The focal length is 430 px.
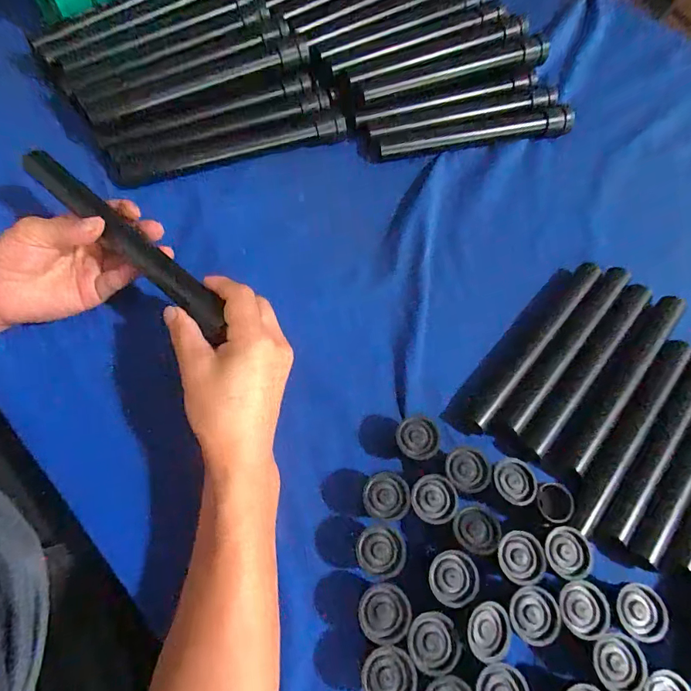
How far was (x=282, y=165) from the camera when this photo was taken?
48.1 centimetres

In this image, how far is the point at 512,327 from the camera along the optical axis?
42.3 centimetres

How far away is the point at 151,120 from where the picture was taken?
464 millimetres

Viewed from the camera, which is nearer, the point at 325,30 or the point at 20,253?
the point at 20,253

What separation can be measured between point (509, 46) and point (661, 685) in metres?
0.642

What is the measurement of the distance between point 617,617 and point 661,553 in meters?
0.065

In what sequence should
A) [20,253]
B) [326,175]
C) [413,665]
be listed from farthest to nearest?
[326,175]
[20,253]
[413,665]

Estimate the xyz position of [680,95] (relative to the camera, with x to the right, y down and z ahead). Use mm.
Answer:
(450, -336, 579)

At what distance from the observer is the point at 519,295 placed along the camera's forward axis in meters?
0.446

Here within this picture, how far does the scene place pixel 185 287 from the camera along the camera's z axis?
33.9 cm

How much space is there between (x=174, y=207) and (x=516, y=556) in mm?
453

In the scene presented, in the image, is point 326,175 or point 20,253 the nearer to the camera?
point 20,253

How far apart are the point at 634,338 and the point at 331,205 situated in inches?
12.98

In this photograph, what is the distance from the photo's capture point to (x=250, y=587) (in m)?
0.268

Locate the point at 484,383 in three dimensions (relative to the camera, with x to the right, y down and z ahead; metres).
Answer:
(0.124, 0.034, 0.387)

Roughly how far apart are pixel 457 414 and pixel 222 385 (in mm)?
202

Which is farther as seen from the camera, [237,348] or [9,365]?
[9,365]

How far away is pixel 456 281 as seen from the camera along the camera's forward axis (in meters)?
0.441

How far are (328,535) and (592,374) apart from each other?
272 millimetres

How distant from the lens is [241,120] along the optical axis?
1.586 ft

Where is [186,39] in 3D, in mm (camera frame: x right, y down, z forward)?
(-180, -346, 489)

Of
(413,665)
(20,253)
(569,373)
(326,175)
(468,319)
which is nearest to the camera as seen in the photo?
(413,665)

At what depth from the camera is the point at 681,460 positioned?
14.33 inches
